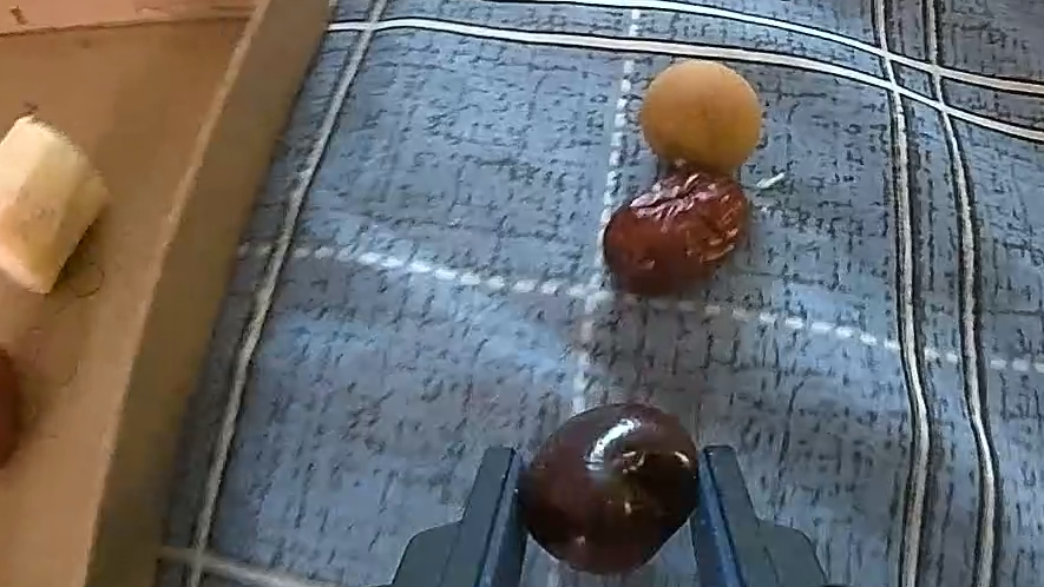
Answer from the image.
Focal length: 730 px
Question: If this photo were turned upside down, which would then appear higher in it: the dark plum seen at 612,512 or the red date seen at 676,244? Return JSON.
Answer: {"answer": "the dark plum"}

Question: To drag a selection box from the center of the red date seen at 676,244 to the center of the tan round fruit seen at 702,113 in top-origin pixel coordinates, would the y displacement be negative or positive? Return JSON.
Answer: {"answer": "negative"}

